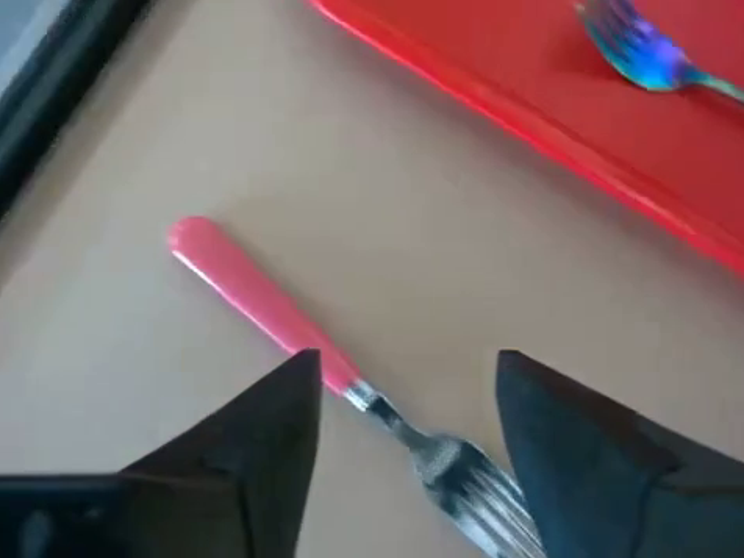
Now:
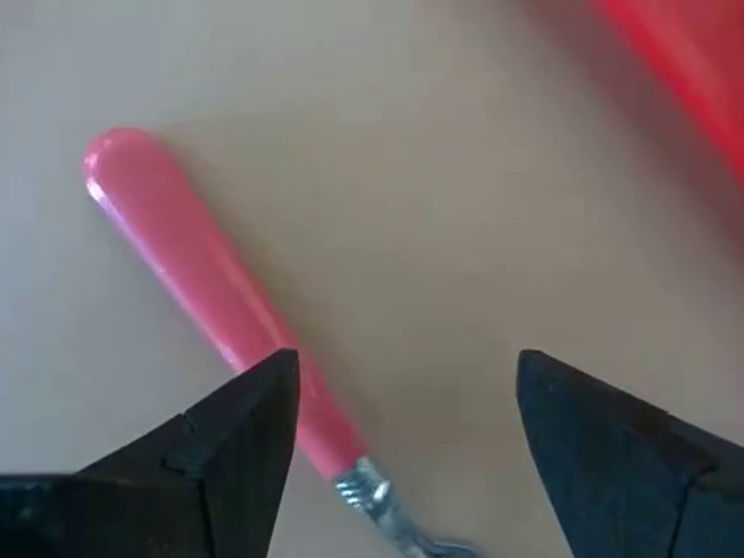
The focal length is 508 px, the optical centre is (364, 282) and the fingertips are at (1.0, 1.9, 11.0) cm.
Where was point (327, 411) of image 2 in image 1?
[340, 359]
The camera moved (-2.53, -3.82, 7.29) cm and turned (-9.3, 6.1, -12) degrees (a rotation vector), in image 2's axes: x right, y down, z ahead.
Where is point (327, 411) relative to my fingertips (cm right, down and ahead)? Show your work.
Match in image 1: (340, 359)
Lens distortion: small
Corrected for the turn = (340, 359) rotated by (9.3, -6.1, 12) degrees = (279, 265)
Parallax in y = 265 - 411 = -146 px
Pixels from centre = 265 - 282 = -17 px
Depth = (focal length × move down - pixels from centre × move ahead) / parallax = (508 × (-3.82) - (-17) × 7.29) / (-146) = (-1940.56 - (-123.93)) / (-146) = -1816.63 / (-146) = 12.4 cm
Right of the camera = (x - centre x) × depth / focal length = (327 - 364) × 12.4 / 508 = -0.9 cm
Down from the camera = (y - centre y) × depth / focal length = (411 - 282) × 12.4 / 508 = 3.1 cm
Offset = (right, down, depth) - fingertips = (-0.9, 3.1, 12.4) - (1.0, 1.9, 11.0) = (-1.9, 1.2, 1.4) cm
Would the fingertips close on that exact spot? maybe
